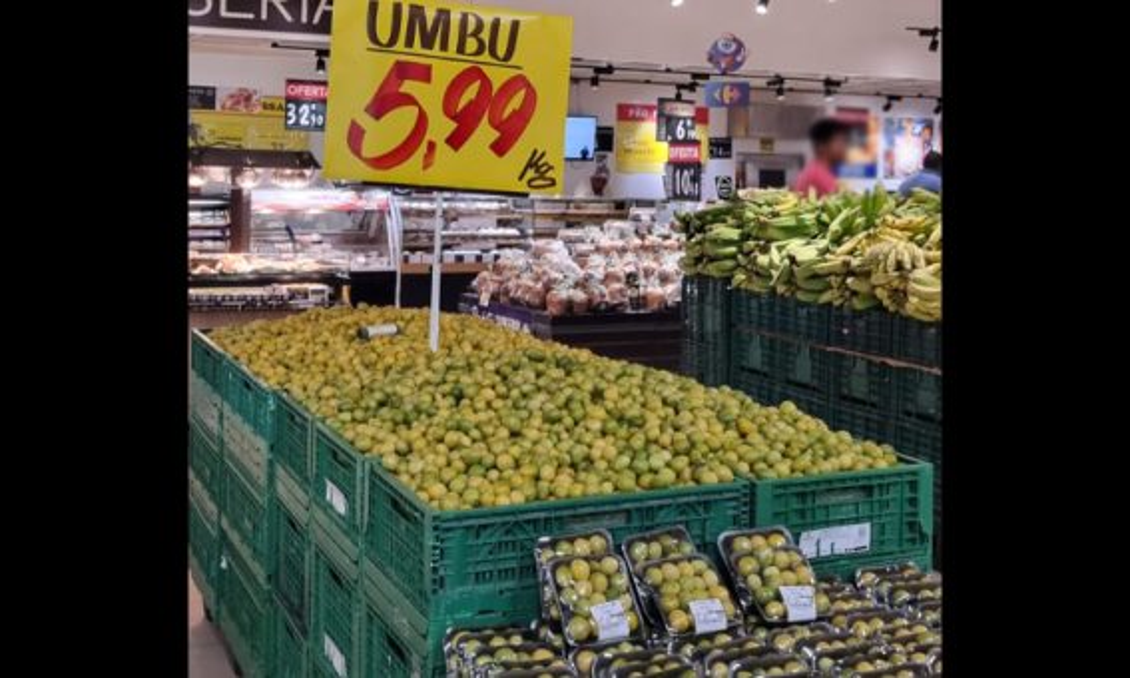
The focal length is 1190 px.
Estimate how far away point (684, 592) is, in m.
2.342
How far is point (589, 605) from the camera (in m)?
2.270
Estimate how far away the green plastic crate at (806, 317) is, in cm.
564.1
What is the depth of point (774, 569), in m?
2.439
